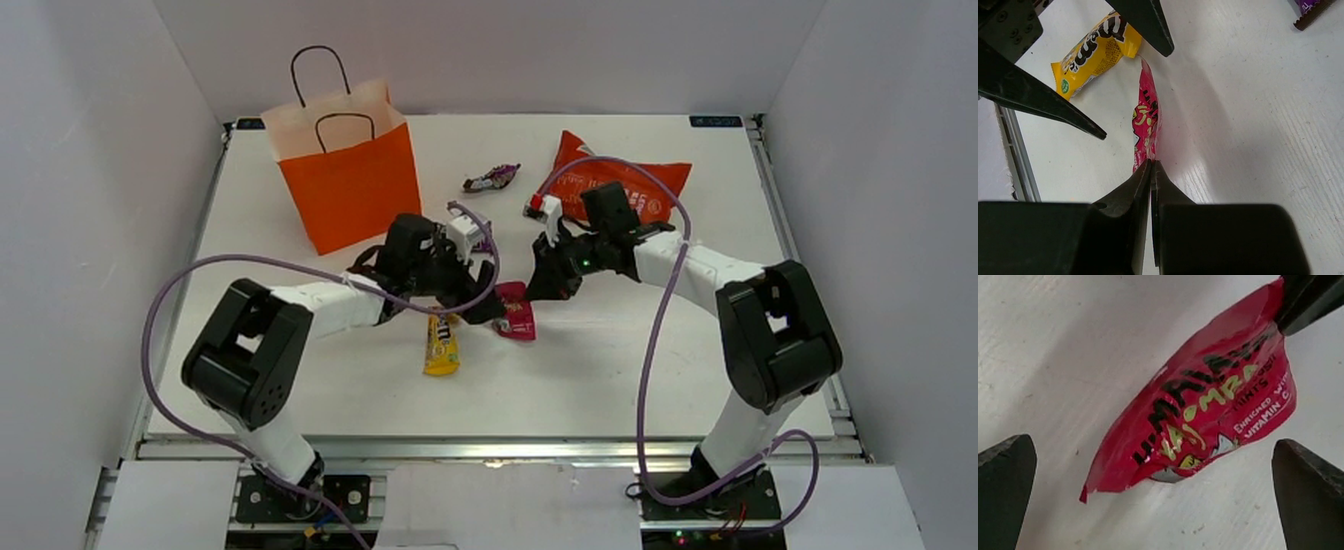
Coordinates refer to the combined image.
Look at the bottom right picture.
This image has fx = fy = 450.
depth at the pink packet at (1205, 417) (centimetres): 16.4
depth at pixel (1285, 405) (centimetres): 19.2
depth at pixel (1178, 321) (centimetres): 21.5
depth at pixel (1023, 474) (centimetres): 14.2
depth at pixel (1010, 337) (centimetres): 18.6
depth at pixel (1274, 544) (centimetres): 22.8
